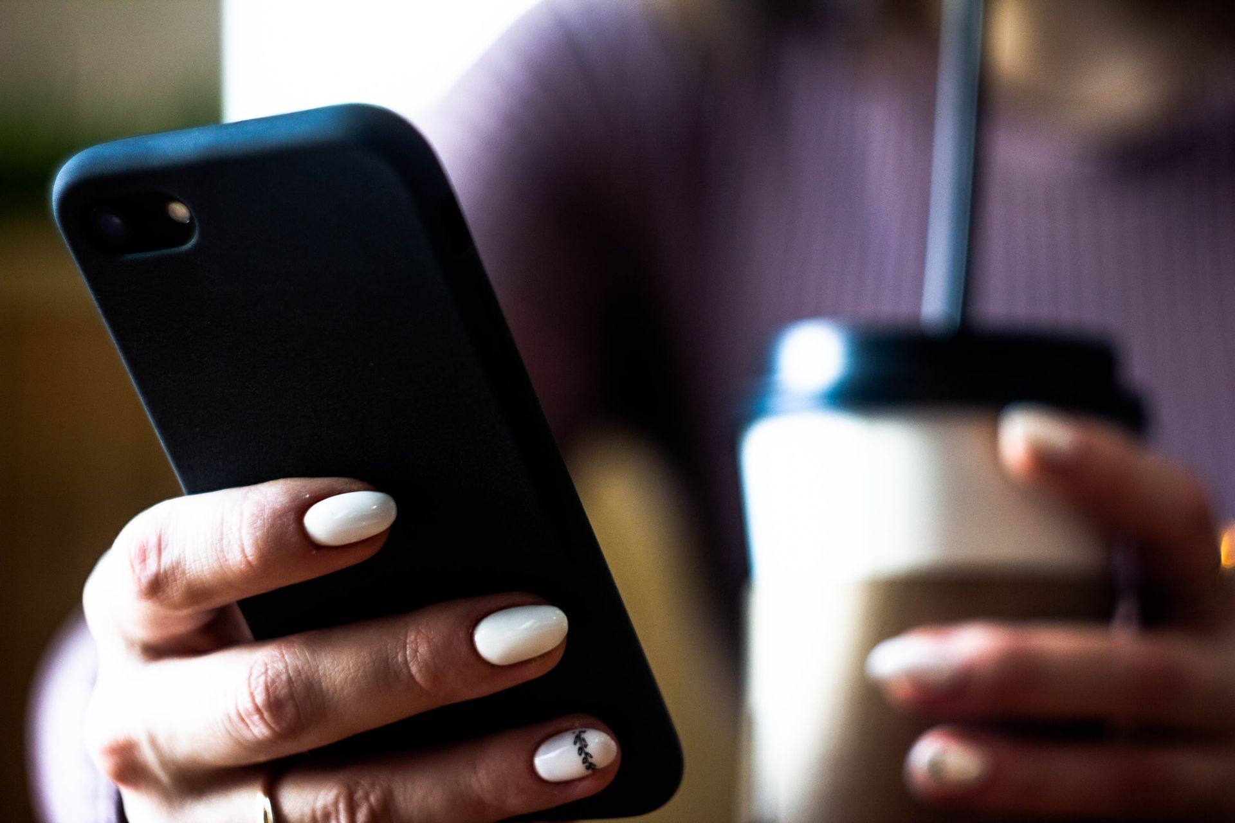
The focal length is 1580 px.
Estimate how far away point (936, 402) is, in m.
0.354
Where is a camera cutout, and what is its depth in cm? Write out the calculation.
Location: (139, 222)
Edge pixels: (85, 225), (195, 221)
Size in the image = sqrt((195 - 85)^2 + (225 - 221)^2) = 110 px
Physical size ≈ 2.2 cm
Distance = focal length * physical size / size in the image = 1580 * 2.2 / 110 = 31.6 cm
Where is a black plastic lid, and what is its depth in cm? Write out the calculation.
Location: (942, 371)
Edge pixels: (772, 364), (1135, 394)
Size in the image = sqrt((1135 - 772)^2 + (394 - 364)^2) = 364 px
Physical size ≈ 8.3 cm
Distance = focal length * physical size / size in the image = 1580 * 8.3 / 364 = 36.0 cm
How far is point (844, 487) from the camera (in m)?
0.358
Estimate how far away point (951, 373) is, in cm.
35.3
